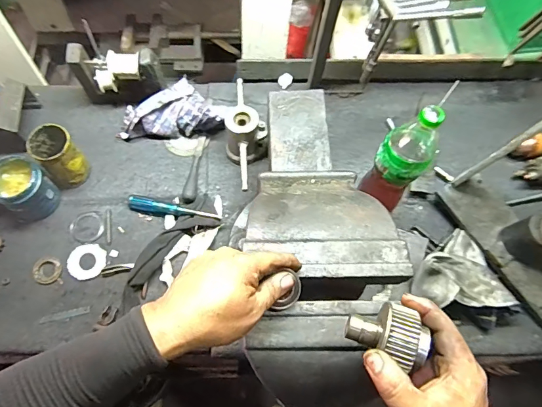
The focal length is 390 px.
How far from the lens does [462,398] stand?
0.321 metres

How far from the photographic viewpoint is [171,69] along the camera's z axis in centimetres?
107.6

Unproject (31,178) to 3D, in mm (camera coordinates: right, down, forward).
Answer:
(-427, -44, 670)

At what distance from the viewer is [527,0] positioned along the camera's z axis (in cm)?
100.5

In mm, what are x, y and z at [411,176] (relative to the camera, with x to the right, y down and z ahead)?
(218, -40, 637)

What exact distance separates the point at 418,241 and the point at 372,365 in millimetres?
438

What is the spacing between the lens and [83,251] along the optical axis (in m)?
0.722

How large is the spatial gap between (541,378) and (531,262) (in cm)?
90.8

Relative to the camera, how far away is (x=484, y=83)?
3.121 feet

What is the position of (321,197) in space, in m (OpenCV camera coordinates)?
(0.068, -0.007, 0.543)

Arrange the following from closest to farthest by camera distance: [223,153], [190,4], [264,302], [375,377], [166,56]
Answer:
[375,377]
[264,302]
[223,153]
[166,56]
[190,4]

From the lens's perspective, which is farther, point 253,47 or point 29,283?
point 253,47

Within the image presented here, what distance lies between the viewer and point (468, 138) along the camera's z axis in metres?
0.867

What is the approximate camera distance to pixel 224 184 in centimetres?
79.9

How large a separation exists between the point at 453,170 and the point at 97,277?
0.747m

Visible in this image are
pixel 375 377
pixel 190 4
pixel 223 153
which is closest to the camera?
pixel 375 377

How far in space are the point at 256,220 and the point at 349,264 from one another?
125mm

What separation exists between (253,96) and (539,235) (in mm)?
591

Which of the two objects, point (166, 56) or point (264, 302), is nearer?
point (264, 302)

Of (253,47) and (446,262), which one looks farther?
(253,47)

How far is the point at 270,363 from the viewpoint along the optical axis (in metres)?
0.425

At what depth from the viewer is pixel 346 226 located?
495 millimetres

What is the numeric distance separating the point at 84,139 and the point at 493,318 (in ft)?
2.821
